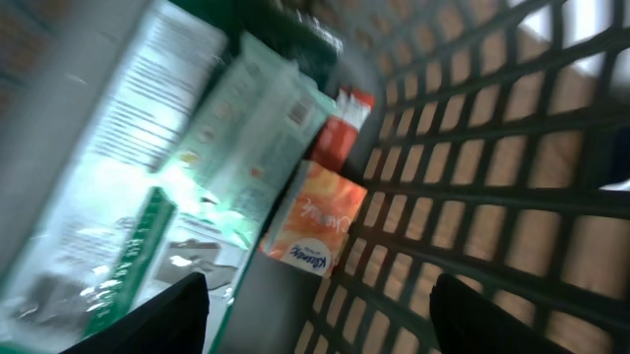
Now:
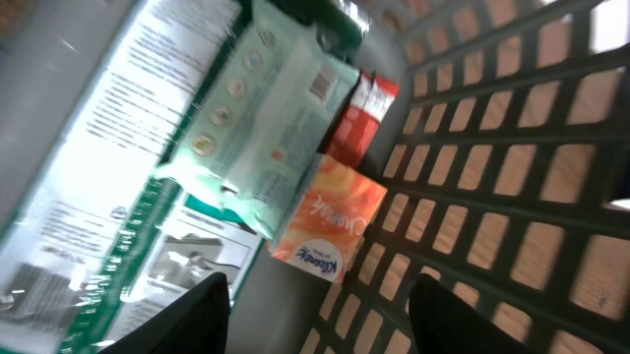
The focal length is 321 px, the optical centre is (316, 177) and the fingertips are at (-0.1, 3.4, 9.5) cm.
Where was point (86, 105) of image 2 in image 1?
[93, 130]
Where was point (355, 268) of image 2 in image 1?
[342, 262]
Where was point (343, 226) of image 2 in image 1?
[330, 225]
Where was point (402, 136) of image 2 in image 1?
[378, 140]
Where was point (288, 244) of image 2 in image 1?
[282, 244]
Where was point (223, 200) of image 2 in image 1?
[203, 211]
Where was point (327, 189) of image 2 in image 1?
[315, 192]
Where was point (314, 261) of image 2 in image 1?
[306, 257]
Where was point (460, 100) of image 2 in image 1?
[424, 106]
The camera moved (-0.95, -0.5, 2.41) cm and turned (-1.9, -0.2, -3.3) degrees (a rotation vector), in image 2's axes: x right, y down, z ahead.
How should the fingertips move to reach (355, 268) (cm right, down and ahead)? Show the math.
Match in image 1: (342, 262)
Lens distortion: small
Without the rotation = (342, 262) rotated by (1.9, 0.2, 3.3) degrees = (338, 252)
Disparity in x = 338 - 355 = -17 px
Pixels from centre = 338 - 316 = 22 px
Depth = (focal length · move right - pixels from centre · move ahead) / disparity = (321 · (-0.95) - 22 · 2.41) / (-17) = (-304.95 - 53.02) / (-17) = -357.97 / (-17) = 21.1 cm
Right of the camera = (x - centre x) · depth / focal length = (355 - 316) · 21.1 / 321 = 2.6 cm
Down from the camera = (y - centre y) · depth / focal length = (268 - 177) · 21.1 / 321 = 6.0 cm
Offset = (right, down, depth) - fingertips = (2.6, 6.0, 21.1) - (-0.1, 3.4, 9.5) = (2.7, 2.6, 11.6) cm
Is that point where the fingertips would close? no
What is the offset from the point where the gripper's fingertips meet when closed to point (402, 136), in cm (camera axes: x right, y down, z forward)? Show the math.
Match in image 1: (378, 140)
Lens distortion: small
Without the rotation = (378, 140) rotated by (1.9, 0.2, 3.3) degrees = (382, 133)
Disparity in x = 382 - 402 = -20 px
Pixels from centre = 382 - 316 = 66 px
Depth = (focal length · move right - pixels from centre · move ahead) / disparity = (321 · (-0.95) - 66 · 2.41) / (-20) = (-304.95 - 159.06) / (-20) = -464.01 / (-20) = 23.2 cm
Right of the camera = (x - centre x) · depth / focal length = (402 - 316) · 23.2 / 321 = 6.2 cm
Down from the camera = (y - centre y) · depth / focal length = (136 - 177) · 23.2 / 321 = -3.0 cm
Offset = (right, down, depth) - fingertips = (6.2, -3.0, 23.2) - (-0.1, 3.4, 9.5) = (6.3, -6.4, 13.7) cm
Is that point where the fingertips would close? no
